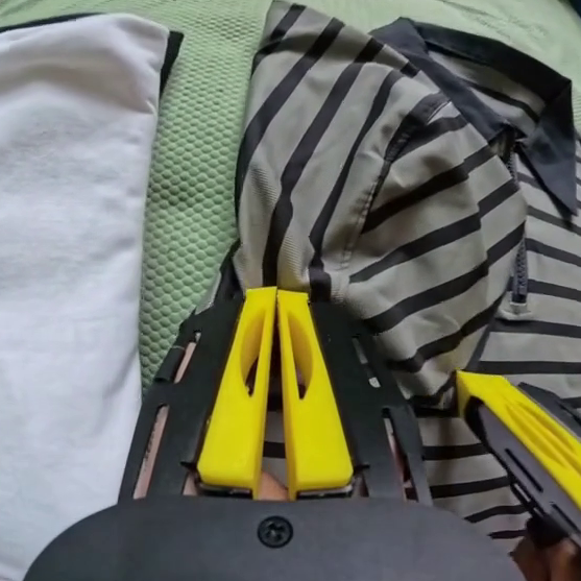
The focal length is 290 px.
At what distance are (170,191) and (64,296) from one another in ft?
0.380

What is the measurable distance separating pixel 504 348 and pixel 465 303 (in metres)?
0.074

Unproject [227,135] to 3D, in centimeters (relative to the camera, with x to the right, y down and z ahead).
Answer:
(-4.7, -12.0, 20.5)

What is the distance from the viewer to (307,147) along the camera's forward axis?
21.0 cm

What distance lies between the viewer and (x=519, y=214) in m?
0.209

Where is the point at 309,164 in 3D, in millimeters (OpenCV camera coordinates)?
(14, -94, 209)

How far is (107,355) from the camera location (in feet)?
0.399

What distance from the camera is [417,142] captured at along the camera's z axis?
0.188 metres

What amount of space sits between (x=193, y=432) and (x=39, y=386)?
97 millimetres

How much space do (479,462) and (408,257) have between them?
0.202 m

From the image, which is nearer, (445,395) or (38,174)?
(38,174)

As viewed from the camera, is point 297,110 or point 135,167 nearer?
point 135,167

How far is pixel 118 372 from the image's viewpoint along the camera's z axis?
123 mm

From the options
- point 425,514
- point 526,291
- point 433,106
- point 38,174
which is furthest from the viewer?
point 526,291

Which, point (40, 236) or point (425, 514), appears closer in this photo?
point (425, 514)

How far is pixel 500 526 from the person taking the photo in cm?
19.8

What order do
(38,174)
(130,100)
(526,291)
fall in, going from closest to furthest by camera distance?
(38,174)
(130,100)
(526,291)

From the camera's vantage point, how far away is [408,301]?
0.206 metres

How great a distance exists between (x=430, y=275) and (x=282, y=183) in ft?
0.415

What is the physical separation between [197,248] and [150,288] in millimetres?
44

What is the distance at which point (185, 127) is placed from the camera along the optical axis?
20.4cm

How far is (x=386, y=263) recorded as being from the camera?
0.210 m

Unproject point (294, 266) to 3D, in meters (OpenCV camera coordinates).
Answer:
(0.002, -0.014, 0.174)
